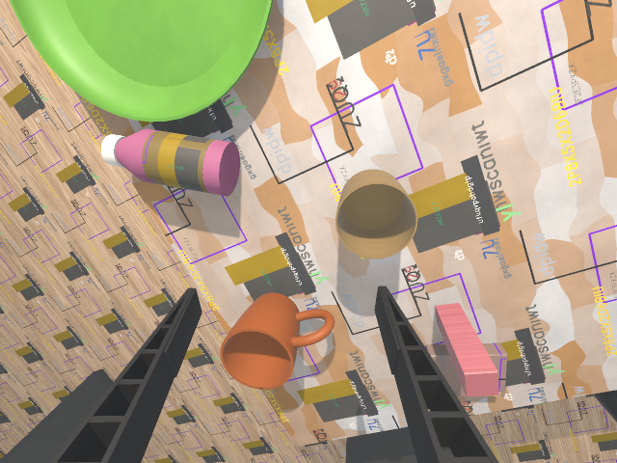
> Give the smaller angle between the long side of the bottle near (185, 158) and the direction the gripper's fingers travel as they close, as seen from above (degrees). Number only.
8
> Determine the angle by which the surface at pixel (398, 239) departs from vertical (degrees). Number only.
0
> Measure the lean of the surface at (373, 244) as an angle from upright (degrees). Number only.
0
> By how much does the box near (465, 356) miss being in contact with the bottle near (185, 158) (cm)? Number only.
24.6
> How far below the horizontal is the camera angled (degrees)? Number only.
68
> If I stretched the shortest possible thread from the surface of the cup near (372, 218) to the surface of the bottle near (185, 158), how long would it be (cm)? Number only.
10.6
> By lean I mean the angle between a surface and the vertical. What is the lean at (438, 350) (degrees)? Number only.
1
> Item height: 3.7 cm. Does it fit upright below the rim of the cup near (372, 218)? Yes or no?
yes
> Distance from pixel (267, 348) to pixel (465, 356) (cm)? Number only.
20.9
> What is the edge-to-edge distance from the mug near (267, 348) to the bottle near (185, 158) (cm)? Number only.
12.1
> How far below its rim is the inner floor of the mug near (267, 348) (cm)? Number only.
7.3
